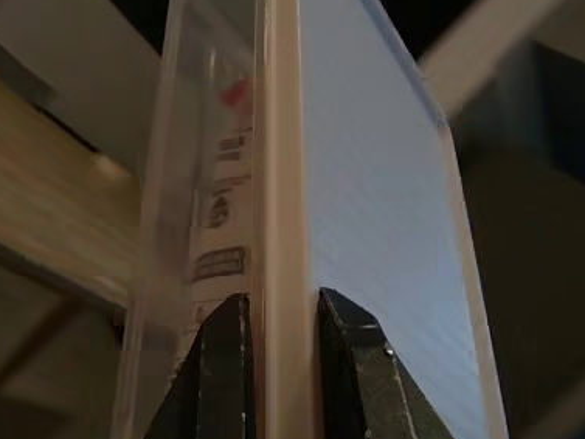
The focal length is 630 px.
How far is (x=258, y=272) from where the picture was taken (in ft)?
0.347

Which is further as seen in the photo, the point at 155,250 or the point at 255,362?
the point at 155,250

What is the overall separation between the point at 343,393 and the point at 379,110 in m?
0.141

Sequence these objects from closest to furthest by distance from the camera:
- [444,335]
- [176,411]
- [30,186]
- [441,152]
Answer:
1. [176,411]
2. [444,335]
3. [441,152]
4. [30,186]

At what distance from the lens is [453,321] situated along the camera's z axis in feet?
0.649

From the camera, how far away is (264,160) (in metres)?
0.123

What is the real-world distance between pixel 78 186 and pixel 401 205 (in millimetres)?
869

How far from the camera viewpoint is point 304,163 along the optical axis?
0.405 feet

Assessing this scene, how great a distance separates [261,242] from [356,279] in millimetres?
41

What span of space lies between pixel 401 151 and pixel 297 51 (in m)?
0.084

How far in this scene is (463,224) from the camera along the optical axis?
0.825 feet

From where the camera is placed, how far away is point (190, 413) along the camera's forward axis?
77 millimetres

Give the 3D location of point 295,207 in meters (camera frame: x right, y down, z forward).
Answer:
(0.001, -0.002, 0.115)

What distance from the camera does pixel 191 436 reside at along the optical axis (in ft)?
0.242

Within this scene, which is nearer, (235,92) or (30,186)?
(235,92)

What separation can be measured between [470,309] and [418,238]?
3.6 centimetres

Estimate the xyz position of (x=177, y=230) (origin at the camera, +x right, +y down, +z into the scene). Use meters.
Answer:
(-0.028, 0.003, 0.155)

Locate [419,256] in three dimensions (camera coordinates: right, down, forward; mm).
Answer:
(38, 11, 194)

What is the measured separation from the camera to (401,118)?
0.231 metres

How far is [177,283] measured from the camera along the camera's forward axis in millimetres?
145

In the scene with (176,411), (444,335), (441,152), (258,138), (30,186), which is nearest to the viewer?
(176,411)

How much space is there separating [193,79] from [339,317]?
0.115m
